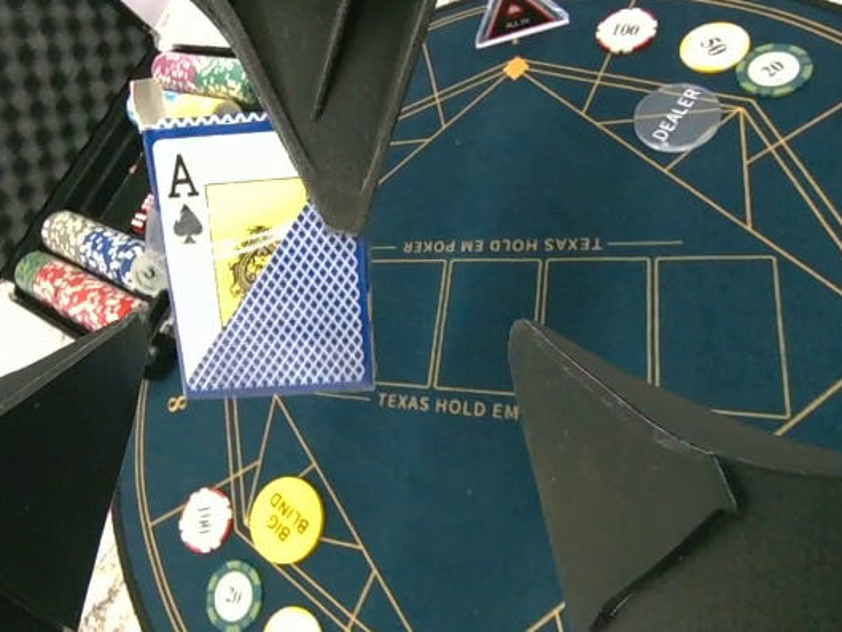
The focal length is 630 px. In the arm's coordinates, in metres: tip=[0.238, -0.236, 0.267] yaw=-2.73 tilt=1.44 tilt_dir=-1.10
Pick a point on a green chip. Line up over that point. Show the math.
Green chip: pixel (774, 70)
Going straight down, the gripper lands at: (537, 505)
Offset right in the picture ~ 0.187 m
Offset up in the picture ~ 0.238 m
Picture right, in the arm's axes = (cos(yaw), sin(yaw)) = (cos(-2.73), sin(-2.73)) = (-0.916, -0.400)
Picture up, in the arm's axes = (-sin(yaw), cos(yaw)) = (0.400, -0.916)
Move = offset right * picture right + offset up * picture up = 0.187 * (-0.916, -0.400) + 0.238 * (0.400, -0.916) = (-0.076, -0.293) m
Goal = tip + move = (0.238, -0.236) + (-0.076, -0.293) = (0.162, -0.529) m
Length of the move = sqrt((-0.076)**2 + (-0.293)**2) = 0.303 m
Lined up before moving (within 0.02 m)? 0.303 >= 0.02, so no
